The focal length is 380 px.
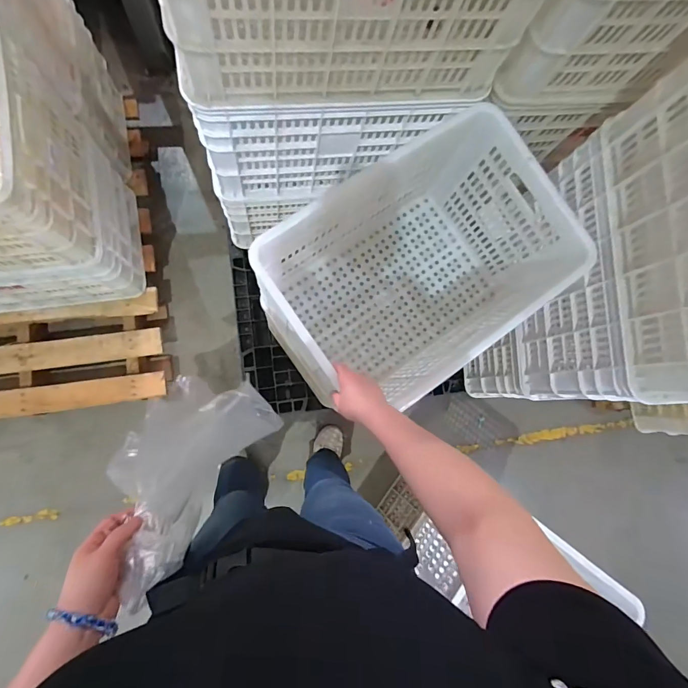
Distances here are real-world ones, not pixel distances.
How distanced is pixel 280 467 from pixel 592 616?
1.103 metres

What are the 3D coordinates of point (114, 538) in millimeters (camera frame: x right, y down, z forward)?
(-253, 214, 401)

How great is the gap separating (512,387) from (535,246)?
373mm

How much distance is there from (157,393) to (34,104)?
73.0 centimetres

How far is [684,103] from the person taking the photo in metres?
0.598

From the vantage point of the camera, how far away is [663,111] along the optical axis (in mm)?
627

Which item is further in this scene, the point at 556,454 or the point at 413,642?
the point at 556,454

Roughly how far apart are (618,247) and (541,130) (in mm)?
308

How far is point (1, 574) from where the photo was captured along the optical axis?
1.100 metres

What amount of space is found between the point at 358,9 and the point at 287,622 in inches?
27.74

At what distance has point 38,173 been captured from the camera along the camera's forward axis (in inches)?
26.47

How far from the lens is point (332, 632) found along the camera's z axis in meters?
0.327

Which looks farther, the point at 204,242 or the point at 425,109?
the point at 204,242

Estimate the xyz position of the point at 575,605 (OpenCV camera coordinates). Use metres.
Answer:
(0.159, 0.180, 0.261)

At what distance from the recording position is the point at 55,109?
0.779 m

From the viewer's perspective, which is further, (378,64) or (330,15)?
(378,64)

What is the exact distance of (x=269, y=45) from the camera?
53.2 centimetres

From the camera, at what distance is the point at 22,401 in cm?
105.6

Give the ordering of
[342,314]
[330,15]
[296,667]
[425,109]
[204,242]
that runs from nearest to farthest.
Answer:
[296,667] < [330,15] < [425,109] < [342,314] < [204,242]

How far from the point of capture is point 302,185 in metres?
0.896

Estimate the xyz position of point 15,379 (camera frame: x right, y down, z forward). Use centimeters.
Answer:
(-94.2, 10.2, 105.0)

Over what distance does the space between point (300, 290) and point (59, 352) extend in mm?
796

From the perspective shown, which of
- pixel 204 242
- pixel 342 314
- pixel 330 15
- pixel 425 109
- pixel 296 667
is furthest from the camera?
pixel 204 242
